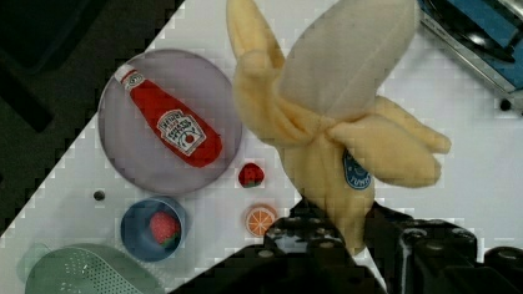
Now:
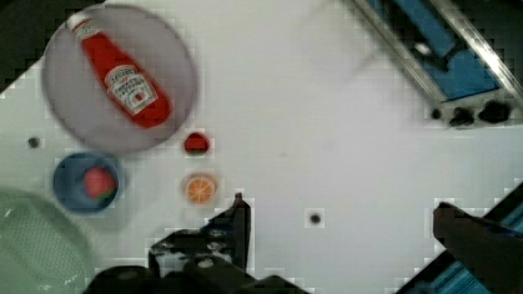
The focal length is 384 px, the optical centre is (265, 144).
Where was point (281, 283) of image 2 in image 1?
on the gripper
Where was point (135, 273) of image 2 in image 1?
on the gripper
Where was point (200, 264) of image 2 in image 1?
on the gripper
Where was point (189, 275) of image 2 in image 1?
on the gripper
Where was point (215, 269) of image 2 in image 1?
on the gripper
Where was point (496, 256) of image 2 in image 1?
on the gripper
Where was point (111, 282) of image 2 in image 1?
on the gripper
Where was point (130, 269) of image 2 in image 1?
on the gripper
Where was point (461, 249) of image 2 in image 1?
on the gripper
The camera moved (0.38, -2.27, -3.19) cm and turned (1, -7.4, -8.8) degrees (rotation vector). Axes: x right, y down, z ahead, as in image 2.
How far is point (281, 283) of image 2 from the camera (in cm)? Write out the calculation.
In image 1: it moves with the camera, so can't triangulate
Depth by eye ≈ 8.7 cm
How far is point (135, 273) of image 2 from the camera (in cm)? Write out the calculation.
In image 1: it moves with the camera, so can't triangulate
Depth by eye ≈ 9.5 cm
